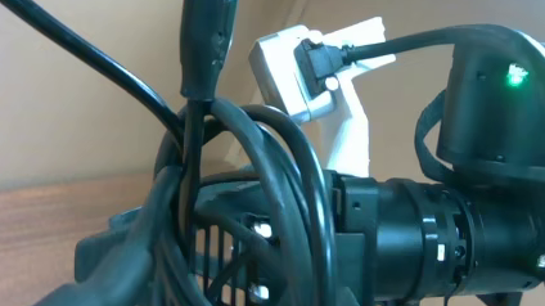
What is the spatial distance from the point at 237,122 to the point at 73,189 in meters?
0.711

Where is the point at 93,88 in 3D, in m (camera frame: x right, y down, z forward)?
(-0.279, -0.102, 0.691)

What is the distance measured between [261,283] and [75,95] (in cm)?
62.2

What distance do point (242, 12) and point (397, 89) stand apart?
341 millimetres

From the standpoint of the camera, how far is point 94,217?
68.9 centimetres

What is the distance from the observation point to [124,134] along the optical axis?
79.2 cm

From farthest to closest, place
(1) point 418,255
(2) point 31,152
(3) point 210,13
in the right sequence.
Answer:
(2) point 31,152
(1) point 418,255
(3) point 210,13

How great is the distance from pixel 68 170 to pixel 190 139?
2.337 feet

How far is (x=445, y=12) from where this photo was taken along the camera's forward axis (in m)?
0.745

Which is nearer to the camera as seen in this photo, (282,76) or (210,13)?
(210,13)

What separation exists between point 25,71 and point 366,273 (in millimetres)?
601

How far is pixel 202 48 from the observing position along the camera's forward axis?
3.81 inches

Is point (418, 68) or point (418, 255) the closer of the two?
point (418, 255)

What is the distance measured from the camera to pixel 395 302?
191 mm

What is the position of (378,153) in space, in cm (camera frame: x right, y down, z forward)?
(22.1, 0.1, 84.6)

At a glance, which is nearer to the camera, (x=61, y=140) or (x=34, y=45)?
(x=34, y=45)

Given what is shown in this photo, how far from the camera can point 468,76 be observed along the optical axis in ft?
0.599

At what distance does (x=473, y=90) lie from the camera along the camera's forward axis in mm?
181

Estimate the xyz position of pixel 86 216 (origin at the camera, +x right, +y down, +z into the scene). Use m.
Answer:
(-0.287, 0.100, 0.686)

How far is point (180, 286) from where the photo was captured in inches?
4.56

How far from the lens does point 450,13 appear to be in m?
0.741

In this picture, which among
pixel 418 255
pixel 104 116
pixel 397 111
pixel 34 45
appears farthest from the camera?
pixel 397 111

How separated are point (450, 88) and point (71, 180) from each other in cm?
70.7
